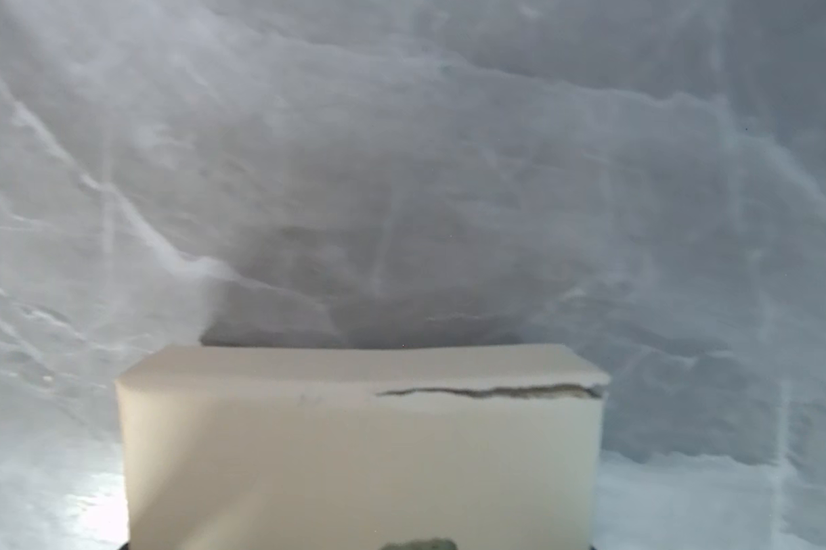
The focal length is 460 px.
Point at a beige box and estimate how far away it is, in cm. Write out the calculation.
Pixel: (304, 458)
Endpoints: (130, 535), (590, 533)
Size in the image = sqrt((590 - 130)^2 + (535 - 533)^2) = 460 px
Physical size: about 8.3 cm
Distance = focal length * physical size / size in the image = 460 * 8.3 / 460 = 8.3 cm
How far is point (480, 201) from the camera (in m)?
0.109
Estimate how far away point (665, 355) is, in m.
0.113
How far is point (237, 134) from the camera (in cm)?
10.9
